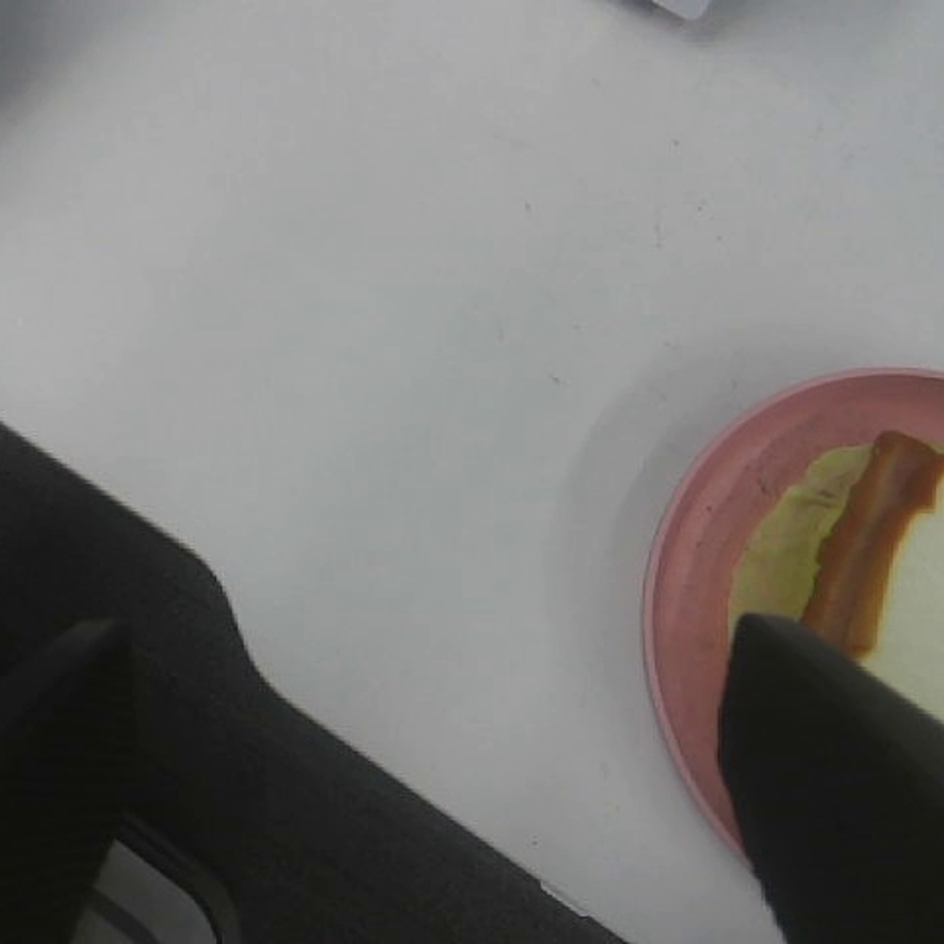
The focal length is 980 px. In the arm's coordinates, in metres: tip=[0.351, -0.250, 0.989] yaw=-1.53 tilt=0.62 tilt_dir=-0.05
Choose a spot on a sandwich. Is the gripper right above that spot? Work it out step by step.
Sandwich: at (935, 579)
Spot straight below the gripper: (370, 688)
Gap right in the picture ≈ 0.182 m
Gap up in the picture ≈ 0.036 m
Picture right, in the arm's axes = (cos(yaw), sin(yaw)) = (cos(-1.53), sin(-1.53)) = (0.041, -0.999)
Picture up, in the arm's axes = (-sin(yaw), cos(yaw)) = (0.999, 0.041)
Move = gap right * picture right + gap up * picture up = 0.182 * (0.041, -0.999) + 0.036 * (0.999, 0.041) = (0.043, -0.180) m
New position = tip + move = (0.351, -0.250) + (0.043, -0.180) = (0.394, -0.430) m
Length of the move = sqrt(0.043^2 + (-0.180)^2) = 0.185 m
Lined up (within 0.02 m)? 0.185 >= 0.02, so no
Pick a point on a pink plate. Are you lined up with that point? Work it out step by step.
Pink plate: at (710, 543)
Spot straight below the gripper: (370, 688)
Gap right in the picture ≈ 0.124 m
Gap up in the picture ≈ 0.052 m
Picture right, in the arm's axes = (cos(yaw), sin(yaw)) = (cos(-1.53), sin(-1.53)) = (0.041, -0.999)
Picture up, in the arm's axes = (-sin(yaw), cos(yaw)) = (0.999, 0.041)
Move = gap right * picture right + gap up * picture up = 0.124 * (0.041, -0.999) + 0.052 * (0.999, 0.041) = (0.057, -0.122) m
New position = tip + move = (0.351, -0.250) + (0.057, -0.122) = (0.408, -0.372) m
Length of the move = sqrt(0.057^2 + (-0.122)^2) = 0.135 m
Lined up (within 0.02 m)? 0.135 >= 0.02, so no
